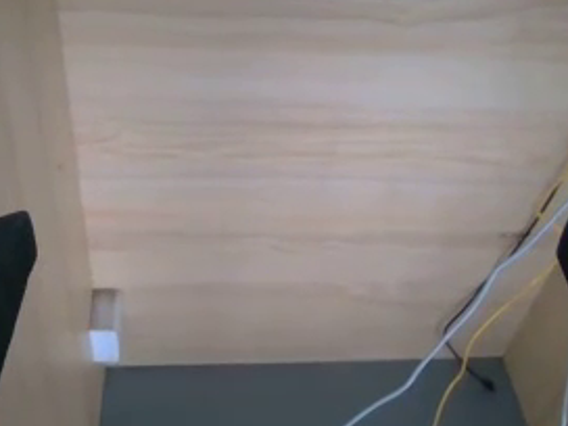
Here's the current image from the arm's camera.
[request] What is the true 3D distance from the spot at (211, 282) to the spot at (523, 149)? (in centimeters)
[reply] It's about 48.0 centimeters.
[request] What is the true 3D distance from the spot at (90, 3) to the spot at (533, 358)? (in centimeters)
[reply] It's about 89.2 centimeters.
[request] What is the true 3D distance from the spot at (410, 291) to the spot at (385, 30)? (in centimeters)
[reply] It's about 46.8 centimeters.
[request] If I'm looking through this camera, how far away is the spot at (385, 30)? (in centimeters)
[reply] The spot at (385, 30) sits about 82.6 centimeters away.
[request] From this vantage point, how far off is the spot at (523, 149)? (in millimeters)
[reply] The depth is 972 millimeters.
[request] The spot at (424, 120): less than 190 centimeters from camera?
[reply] yes
